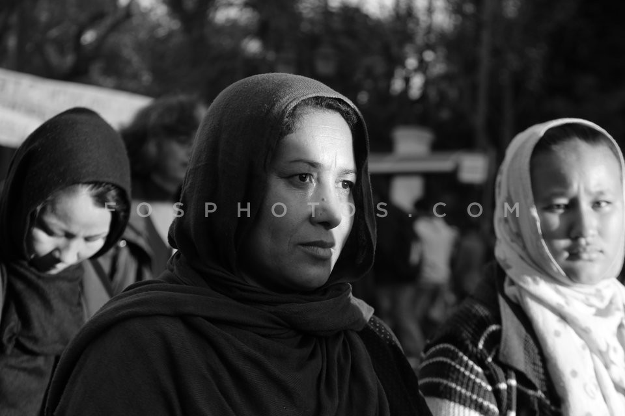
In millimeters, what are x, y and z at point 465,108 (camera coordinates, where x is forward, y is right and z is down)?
(14500, 3035, -1973)

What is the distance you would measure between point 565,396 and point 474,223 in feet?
23.4

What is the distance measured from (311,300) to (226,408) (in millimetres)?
349

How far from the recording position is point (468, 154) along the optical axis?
10672mm

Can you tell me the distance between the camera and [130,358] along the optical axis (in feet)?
5.05

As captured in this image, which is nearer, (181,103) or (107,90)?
(181,103)

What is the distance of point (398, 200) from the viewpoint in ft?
47.8

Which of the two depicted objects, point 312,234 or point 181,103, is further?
point 181,103

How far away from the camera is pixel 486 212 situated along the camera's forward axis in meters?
12.9

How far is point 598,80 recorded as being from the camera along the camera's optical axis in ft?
54.2

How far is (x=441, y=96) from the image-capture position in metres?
15.0

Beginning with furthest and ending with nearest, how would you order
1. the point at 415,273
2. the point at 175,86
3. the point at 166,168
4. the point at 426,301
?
1. the point at 175,86
2. the point at 426,301
3. the point at 415,273
4. the point at 166,168

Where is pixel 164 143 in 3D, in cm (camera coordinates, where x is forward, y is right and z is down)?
(348, -71, -31)

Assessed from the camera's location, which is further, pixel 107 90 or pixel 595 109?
pixel 595 109

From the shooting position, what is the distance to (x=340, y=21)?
14.1 metres

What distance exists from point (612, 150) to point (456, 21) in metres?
12.4

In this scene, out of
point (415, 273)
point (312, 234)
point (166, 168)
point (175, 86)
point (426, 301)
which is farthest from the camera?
point (175, 86)

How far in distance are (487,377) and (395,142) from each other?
44.3 feet

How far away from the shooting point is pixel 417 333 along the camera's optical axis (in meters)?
7.34

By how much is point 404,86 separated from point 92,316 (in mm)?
13977

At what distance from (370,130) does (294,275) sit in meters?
14.3

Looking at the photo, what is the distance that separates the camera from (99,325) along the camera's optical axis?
1585 mm

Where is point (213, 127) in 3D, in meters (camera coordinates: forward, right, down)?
(1.76, -0.24, -0.20)
